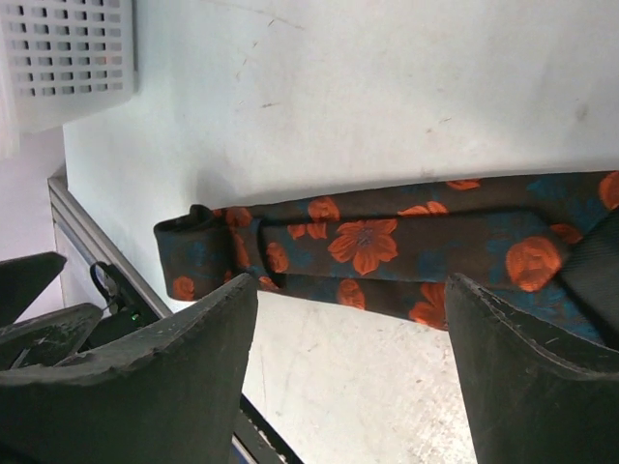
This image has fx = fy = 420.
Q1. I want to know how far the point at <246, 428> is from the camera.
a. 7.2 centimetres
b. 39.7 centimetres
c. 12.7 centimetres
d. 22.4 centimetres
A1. b

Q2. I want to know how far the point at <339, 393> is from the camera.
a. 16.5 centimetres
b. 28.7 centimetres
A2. b

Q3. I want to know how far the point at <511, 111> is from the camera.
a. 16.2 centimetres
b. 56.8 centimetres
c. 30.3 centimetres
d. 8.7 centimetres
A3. a

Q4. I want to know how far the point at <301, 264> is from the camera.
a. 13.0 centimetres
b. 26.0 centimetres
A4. b

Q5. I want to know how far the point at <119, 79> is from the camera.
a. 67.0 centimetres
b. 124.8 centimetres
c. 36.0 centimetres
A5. c

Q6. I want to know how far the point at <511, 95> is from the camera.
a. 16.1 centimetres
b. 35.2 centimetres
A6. a

